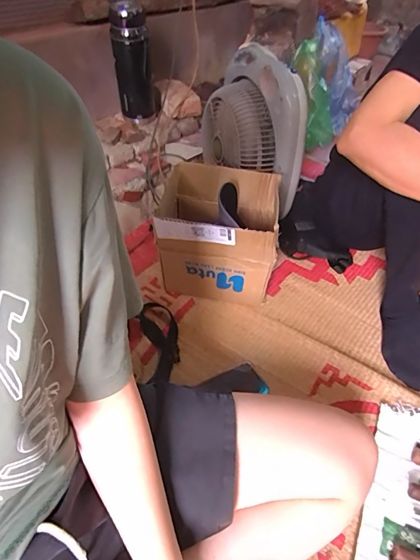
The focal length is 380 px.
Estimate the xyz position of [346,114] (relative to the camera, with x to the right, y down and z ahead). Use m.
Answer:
(0.509, -0.615, 1.415)

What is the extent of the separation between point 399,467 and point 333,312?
0.33 metres

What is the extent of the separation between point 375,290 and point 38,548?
2.646 feet

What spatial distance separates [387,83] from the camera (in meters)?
0.60

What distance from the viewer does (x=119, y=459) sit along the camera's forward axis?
378mm

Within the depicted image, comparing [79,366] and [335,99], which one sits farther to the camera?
[335,99]

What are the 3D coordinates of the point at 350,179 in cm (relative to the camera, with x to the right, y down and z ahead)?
(28.5, -20.4, 77.1)

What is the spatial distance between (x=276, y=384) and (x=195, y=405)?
0.895 ft

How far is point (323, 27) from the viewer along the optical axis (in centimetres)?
116.1

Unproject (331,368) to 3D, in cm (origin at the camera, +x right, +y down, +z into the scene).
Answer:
(23.5, 17.2, 73.7)

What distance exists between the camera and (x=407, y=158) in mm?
569

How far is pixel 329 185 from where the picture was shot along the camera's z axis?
0.86 m

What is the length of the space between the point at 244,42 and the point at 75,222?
4.642 ft

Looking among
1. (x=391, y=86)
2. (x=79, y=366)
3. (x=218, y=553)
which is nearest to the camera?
(x=79, y=366)

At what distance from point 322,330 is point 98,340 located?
589 mm

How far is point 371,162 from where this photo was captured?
60.7 cm

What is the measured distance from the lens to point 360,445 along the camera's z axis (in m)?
0.49

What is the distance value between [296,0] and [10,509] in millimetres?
1501

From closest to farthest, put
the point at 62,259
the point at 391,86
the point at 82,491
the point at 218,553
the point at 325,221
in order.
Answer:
the point at 62,259 < the point at 82,491 < the point at 218,553 < the point at 391,86 < the point at 325,221

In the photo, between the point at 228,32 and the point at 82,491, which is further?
the point at 228,32

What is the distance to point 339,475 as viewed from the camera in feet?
1.52

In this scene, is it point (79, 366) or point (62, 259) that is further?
point (79, 366)

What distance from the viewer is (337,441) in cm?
48.1
